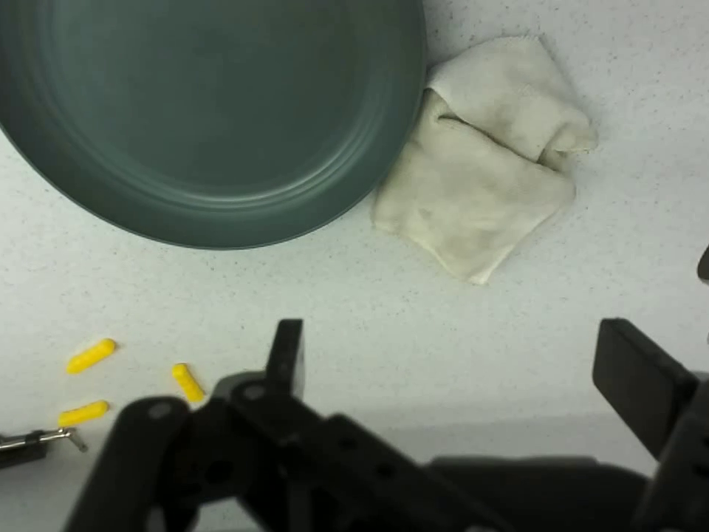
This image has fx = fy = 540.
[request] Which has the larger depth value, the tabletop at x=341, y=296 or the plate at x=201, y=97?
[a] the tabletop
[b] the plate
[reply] a
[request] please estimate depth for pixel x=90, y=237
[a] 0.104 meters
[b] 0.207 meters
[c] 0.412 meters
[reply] c
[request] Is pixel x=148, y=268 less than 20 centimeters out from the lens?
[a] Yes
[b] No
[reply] b
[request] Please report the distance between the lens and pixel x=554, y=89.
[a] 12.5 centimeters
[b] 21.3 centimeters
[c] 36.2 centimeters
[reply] c
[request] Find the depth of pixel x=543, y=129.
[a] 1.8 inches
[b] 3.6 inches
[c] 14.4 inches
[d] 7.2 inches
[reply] c
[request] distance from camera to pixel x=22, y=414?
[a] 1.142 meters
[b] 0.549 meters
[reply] b
